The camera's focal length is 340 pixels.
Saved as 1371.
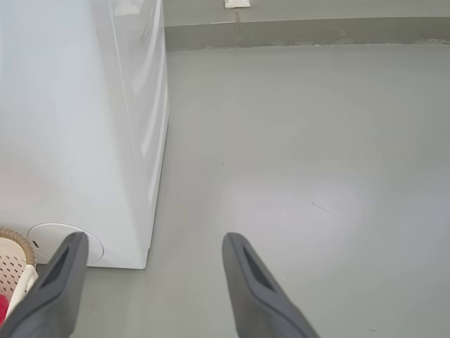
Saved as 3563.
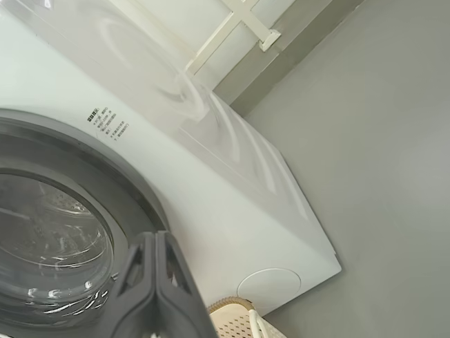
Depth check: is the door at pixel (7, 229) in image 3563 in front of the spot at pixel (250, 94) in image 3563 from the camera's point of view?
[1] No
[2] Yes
[2]
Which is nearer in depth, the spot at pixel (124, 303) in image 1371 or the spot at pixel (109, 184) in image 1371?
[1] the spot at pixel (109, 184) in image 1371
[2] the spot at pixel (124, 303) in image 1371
[1]
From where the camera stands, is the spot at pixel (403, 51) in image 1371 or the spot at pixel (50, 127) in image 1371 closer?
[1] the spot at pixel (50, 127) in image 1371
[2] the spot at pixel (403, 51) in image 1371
[1]
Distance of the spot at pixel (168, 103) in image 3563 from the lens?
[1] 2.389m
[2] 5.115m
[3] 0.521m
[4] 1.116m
[3]
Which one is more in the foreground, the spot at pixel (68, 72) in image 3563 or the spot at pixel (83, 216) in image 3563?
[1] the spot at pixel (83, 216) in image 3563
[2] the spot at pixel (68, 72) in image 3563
[2]
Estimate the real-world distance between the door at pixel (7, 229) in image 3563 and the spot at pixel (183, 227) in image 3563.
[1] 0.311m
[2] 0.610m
[1]
